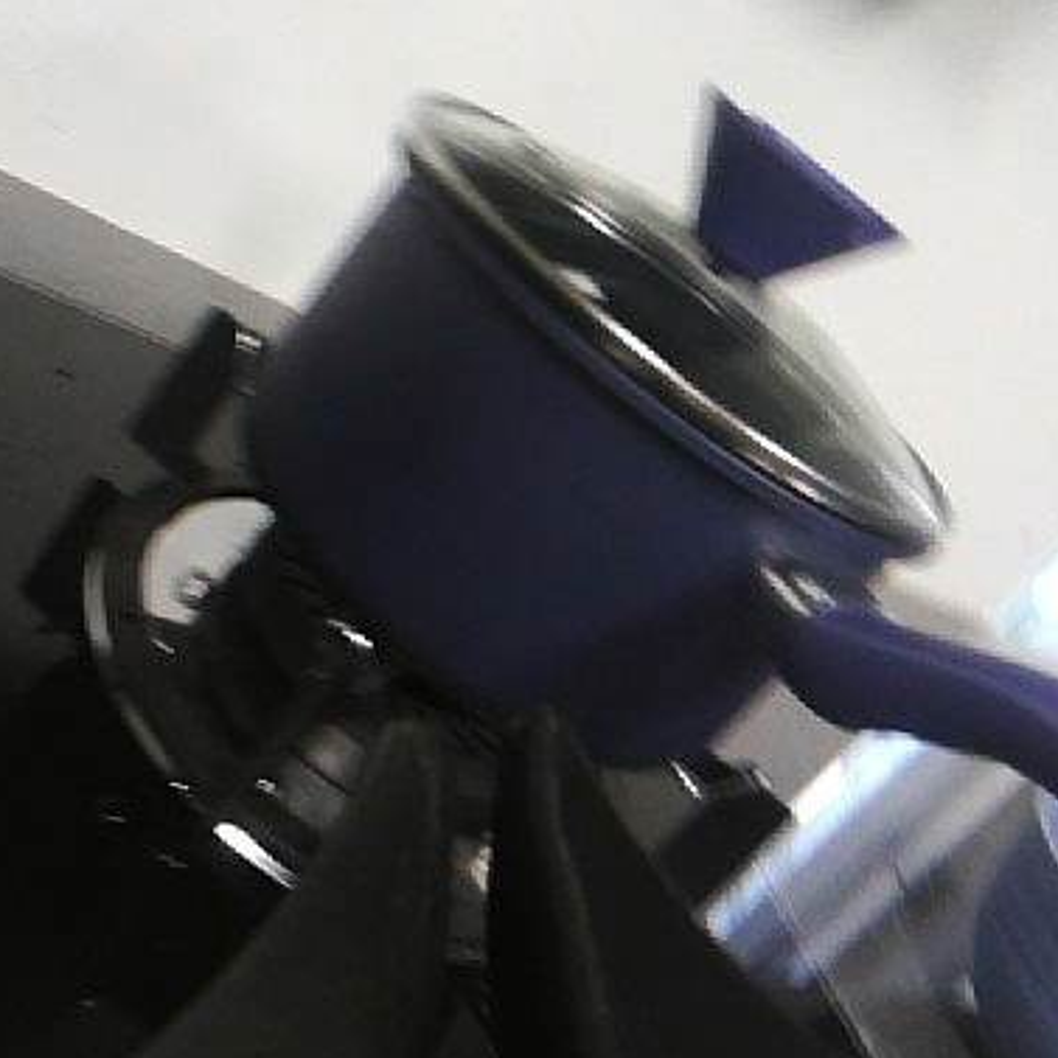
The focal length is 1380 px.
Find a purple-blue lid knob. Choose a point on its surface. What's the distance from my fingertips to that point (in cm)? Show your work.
Where the fingertips would meet: pixel (476, 822), depth ≈ 11.6 cm
Purple-blue lid knob: pixel (775, 211), depth ≈ 32.6 cm
Forward = object depth − fingertip depth = 32.6 − 11.6 = 21.0 cm
Right of the fingertips ≈ 7.0 cm
Down from the fingertips ≈ -8.4 cm
Distance = √(forward² + right² + down²) = √(21.0² + 7.0² + (-8.4)²) = 23.7 cm
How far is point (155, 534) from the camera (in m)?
0.396
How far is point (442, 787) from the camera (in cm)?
9.8
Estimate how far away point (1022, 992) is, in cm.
42.3
